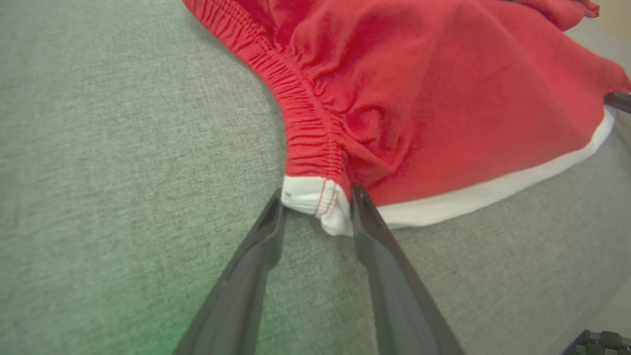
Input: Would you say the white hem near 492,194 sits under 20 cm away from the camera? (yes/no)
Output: Yes.
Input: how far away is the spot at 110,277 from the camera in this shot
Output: 7.8 cm.
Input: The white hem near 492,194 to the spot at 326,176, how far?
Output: 9.3 cm.
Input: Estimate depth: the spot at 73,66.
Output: 11.8 cm.
